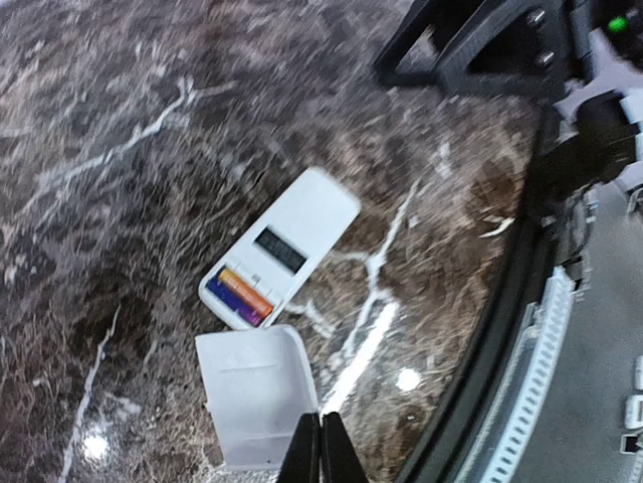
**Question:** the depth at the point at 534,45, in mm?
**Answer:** Roughly 122 mm from the viewpoint.

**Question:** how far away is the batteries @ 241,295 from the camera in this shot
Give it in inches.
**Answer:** The depth is 8.8 in.

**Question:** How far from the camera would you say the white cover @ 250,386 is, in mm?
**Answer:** About 97 mm from the camera.

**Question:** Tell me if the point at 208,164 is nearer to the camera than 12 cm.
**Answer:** No.

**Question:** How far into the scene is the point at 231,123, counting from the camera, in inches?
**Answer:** That's 11.1 in.

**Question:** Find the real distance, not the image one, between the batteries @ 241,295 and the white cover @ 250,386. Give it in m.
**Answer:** roughly 0.131 m

